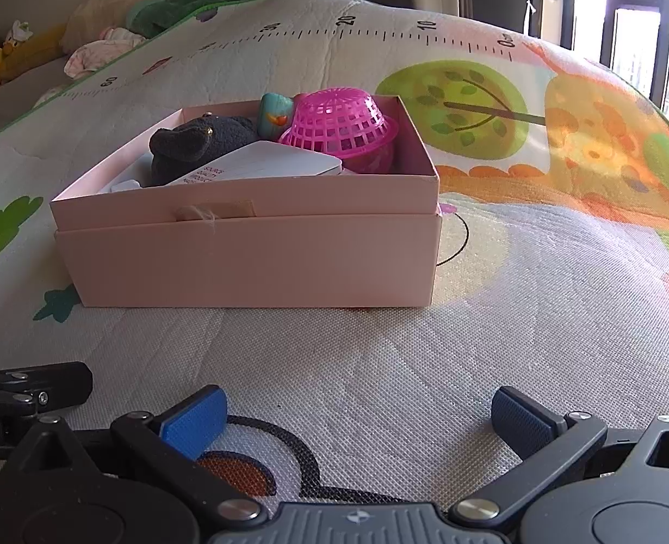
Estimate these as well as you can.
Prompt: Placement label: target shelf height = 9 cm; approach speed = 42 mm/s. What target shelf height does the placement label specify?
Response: 9 cm.

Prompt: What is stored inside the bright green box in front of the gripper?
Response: The box in front of the gripper is pale pink rather than bright green, and it holds several items, including a dark fuzzy object.

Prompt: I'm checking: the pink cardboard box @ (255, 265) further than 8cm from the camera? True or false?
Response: true

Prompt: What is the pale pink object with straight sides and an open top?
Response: An open box.

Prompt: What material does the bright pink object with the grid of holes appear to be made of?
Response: It appears to be made of plastic.

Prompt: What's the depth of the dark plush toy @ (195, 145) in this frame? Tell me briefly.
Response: Depth: 22.9cm.

